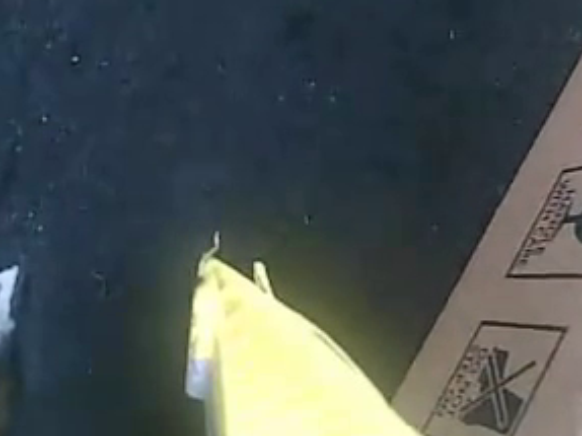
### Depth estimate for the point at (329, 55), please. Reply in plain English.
Around 17.6 cm.

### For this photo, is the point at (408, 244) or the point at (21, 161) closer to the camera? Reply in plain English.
It's the point at (21, 161).

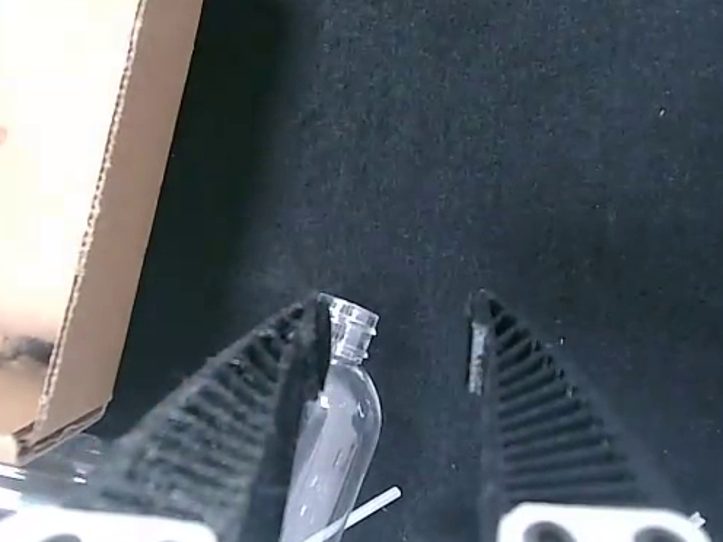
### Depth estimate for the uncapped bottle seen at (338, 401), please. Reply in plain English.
Around 19.5 cm.

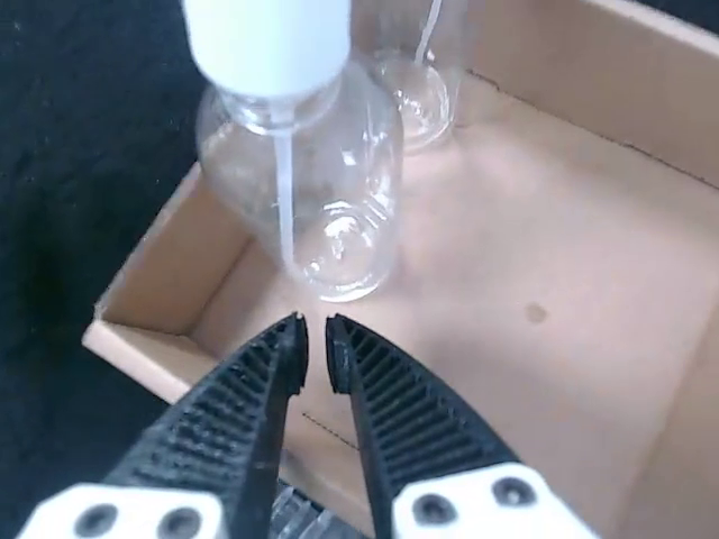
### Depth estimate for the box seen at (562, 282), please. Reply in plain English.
Around 17.2 cm.

